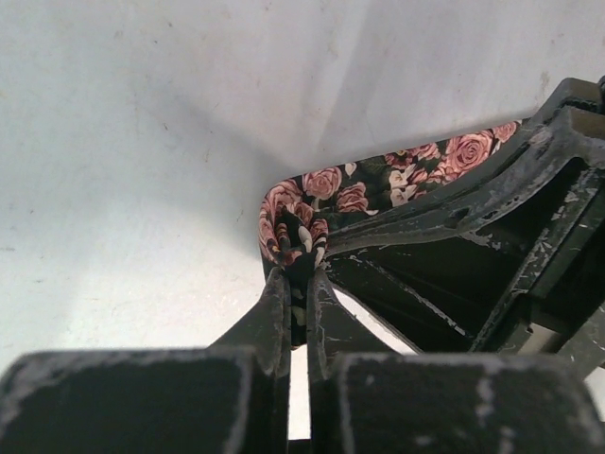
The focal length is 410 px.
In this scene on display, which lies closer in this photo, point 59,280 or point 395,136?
point 59,280

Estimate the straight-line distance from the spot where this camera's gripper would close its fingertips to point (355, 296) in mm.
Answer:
35

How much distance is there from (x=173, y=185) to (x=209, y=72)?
4.7 centimetres

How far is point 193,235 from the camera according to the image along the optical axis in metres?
0.175

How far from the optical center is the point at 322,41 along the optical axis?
178 mm

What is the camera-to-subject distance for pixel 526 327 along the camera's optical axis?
0.113 meters

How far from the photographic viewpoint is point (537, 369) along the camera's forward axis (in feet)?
0.109

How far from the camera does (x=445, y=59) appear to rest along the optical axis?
8.53 inches

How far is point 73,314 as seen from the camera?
0.159m

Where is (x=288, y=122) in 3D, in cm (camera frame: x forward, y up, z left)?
(18.2, 4.7, 0.6)

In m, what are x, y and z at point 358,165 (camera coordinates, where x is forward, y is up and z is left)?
(0.203, 0.030, -0.028)

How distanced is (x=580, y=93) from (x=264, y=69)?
114 millimetres

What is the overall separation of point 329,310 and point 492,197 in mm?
59

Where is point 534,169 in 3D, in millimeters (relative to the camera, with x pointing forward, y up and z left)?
(103, 15, -60)

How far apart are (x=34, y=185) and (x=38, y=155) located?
1.1 centimetres

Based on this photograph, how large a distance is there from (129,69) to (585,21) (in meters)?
0.293

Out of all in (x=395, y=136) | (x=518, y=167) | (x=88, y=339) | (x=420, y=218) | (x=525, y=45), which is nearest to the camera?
(x=518, y=167)

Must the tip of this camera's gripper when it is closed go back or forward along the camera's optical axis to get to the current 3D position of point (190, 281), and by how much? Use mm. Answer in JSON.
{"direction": "forward", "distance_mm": 30}

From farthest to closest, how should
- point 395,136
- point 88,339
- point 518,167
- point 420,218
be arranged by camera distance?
point 395,136, point 88,339, point 420,218, point 518,167

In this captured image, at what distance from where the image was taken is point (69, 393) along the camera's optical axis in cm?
3.3

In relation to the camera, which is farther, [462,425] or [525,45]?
[525,45]

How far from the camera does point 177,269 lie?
0.175 meters

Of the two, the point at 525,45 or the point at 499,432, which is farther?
the point at 525,45

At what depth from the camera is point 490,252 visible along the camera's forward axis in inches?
5.06

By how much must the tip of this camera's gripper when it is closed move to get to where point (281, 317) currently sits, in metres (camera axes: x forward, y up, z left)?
(-0.054, -0.003, 0.005)

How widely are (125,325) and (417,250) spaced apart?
0.123m

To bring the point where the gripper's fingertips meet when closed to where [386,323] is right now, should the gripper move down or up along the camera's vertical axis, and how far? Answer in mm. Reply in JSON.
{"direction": "down", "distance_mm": 22}
